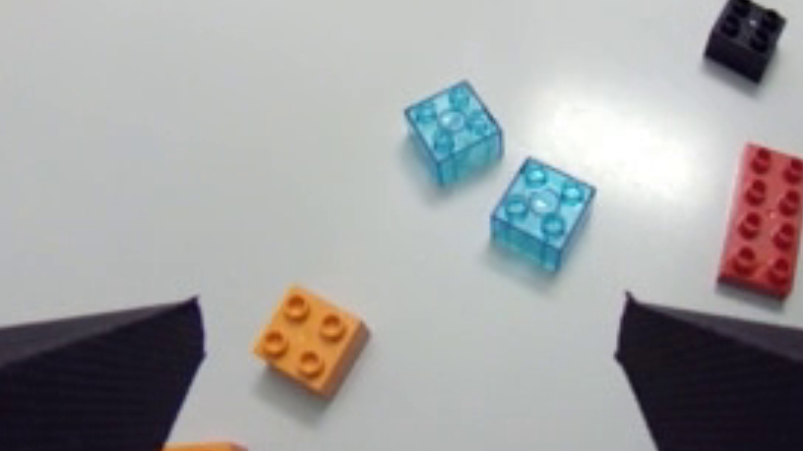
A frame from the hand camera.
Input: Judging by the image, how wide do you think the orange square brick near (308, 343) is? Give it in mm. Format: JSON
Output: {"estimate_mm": 34}
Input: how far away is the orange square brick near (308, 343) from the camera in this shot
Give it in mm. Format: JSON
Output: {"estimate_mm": 237}
